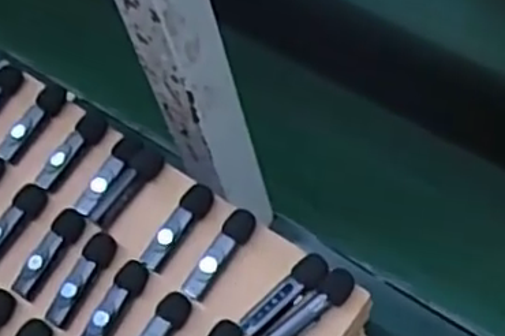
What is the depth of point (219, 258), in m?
0.532
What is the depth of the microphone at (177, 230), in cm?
55.2
